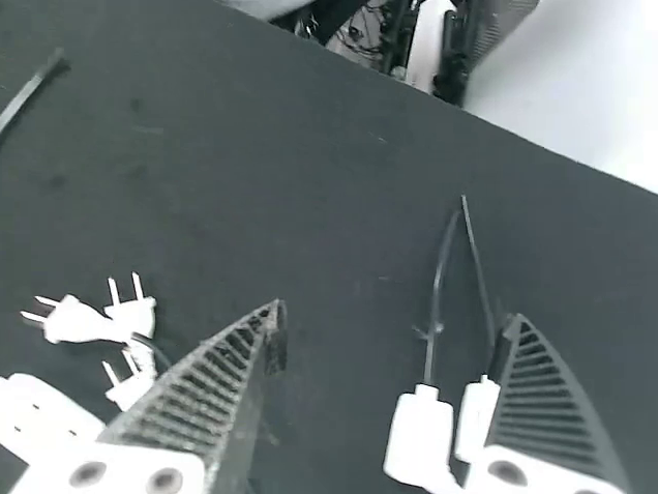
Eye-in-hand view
The distance of the surface at (x=576, y=320) from the surface at (x=145, y=222) is about 30.6cm.
From the lens, the surface at (x=378, y=292) is about 30.9cm away.
As the crow flies, the surface at (x=398, y=477) to the surface at (x=378, y=292) is 11.0cm.
